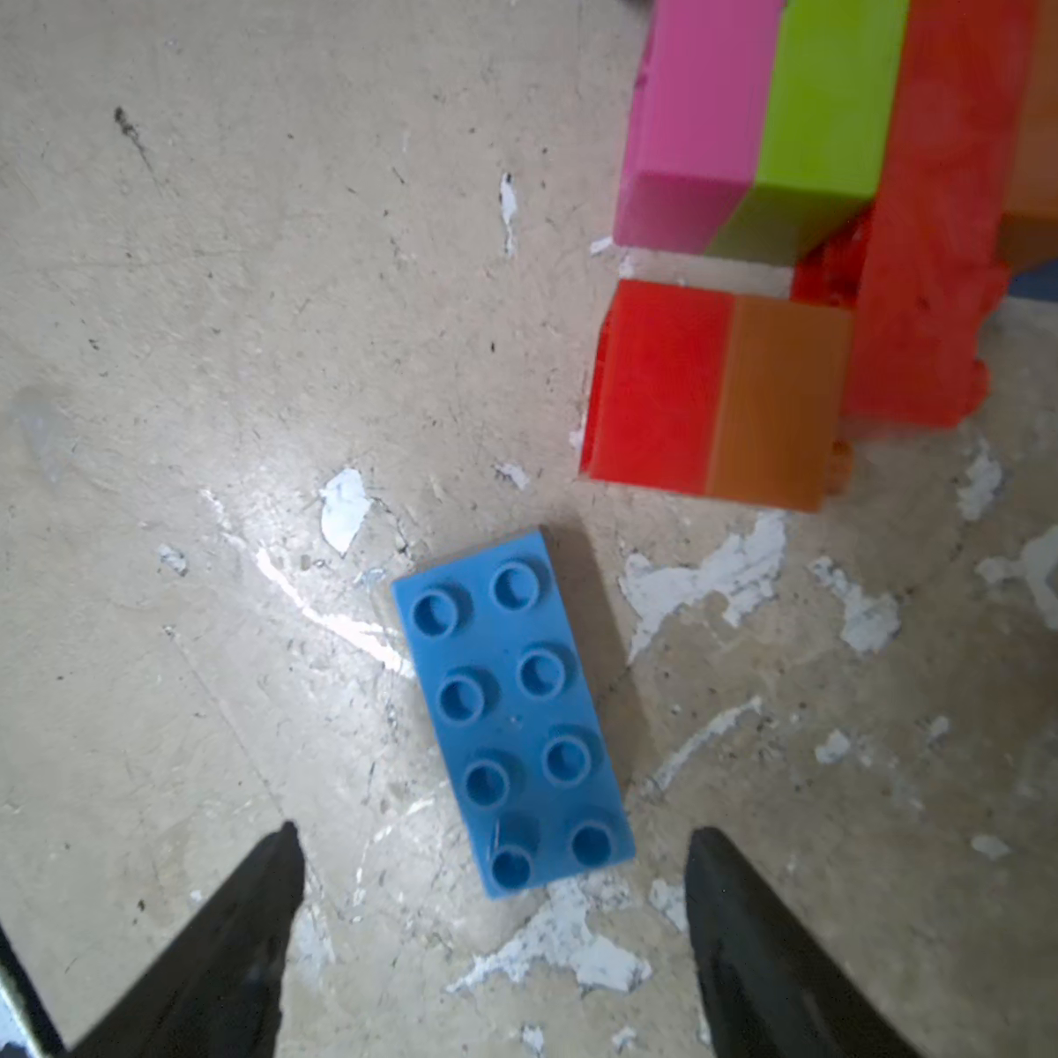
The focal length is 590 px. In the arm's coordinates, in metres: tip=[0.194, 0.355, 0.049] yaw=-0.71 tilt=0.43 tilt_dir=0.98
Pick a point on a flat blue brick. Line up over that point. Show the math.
Flat blue brick: pixel (511, 715)
Spot straight below the gripper: (497, 804)
Offset right in the picture: about 0.003 m
Offset up in the picture: about 0.015 m
Picture right, in the arm's axes = (cos(yaw), sin(yaw)) = (cos(-0.71), sin(-0.71)) = (0.758, -0.652)
Picture up, in the arm's axes = (-sin(yaw), cos(yaw)) = (0.652, 0.758)
Move = offset right * picture right + offset up * picture up = 0.003 * (0.758, -0.652) + 0.015 * (0.652, 0.758) = (0.012, 0.009) m
Target = tip + move = (0.194, 0.355) + (0.012, 0.009) = (0.206, 0.364) m
Length of the move = sqrt(0.012^2 + 0.009^2) = 0.015 m
Lined up already (within 0.02 m)? 0.015 < 0.02, so yes
